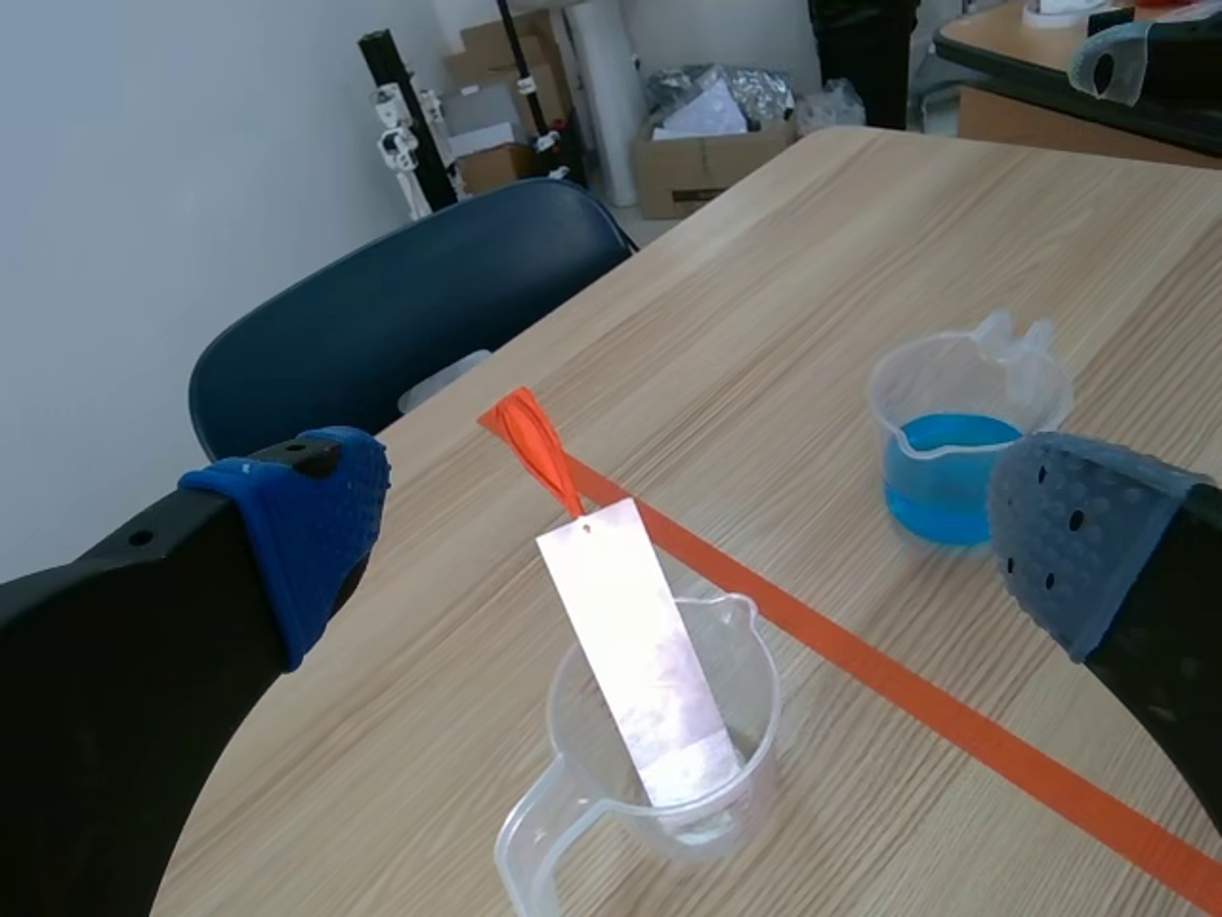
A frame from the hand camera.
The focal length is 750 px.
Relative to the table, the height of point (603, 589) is 10.3 centimetres.
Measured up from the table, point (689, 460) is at 0.0 centimetres.
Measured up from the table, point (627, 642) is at 8.1 centimetres.
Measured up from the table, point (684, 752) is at 3.1 centimetres.
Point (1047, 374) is 7.9 centimetres above the table.
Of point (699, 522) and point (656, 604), point (699, 522) is lower.
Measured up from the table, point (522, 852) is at 7.3 centimetres.
